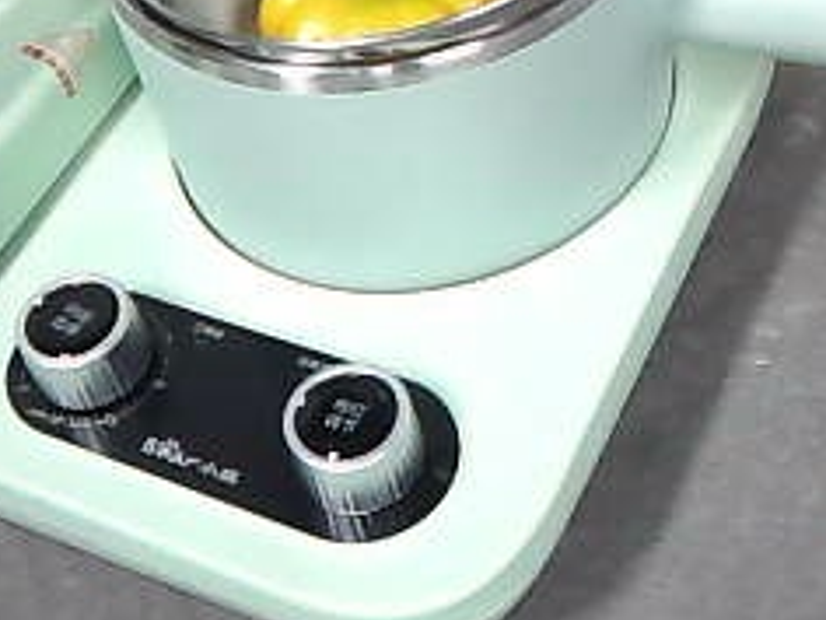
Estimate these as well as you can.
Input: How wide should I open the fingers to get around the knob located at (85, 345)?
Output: 3.3 cm
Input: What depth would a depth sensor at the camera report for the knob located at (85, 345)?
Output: 42.4 cm
